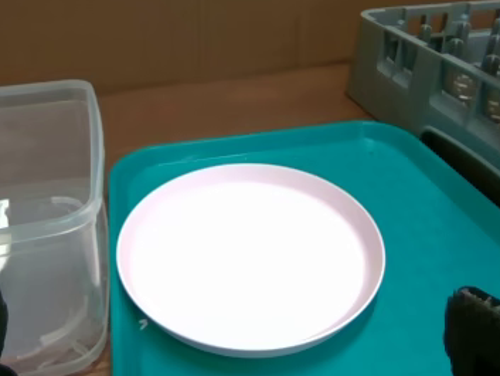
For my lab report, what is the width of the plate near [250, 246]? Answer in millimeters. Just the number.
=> 181
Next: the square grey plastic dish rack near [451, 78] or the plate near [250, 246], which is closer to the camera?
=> plate
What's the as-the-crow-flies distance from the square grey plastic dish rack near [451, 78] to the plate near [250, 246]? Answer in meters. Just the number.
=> 0.249
